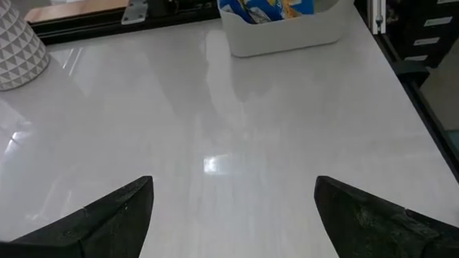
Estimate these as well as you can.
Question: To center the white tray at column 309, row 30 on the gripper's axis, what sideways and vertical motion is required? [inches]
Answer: It's 5.0 in to the right and 3.4 in up.

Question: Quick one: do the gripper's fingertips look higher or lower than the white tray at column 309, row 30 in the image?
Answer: The gripper's fingertips are lower in the image.

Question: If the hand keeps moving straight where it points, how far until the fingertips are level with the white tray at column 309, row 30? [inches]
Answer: Approximately 12.4 in.

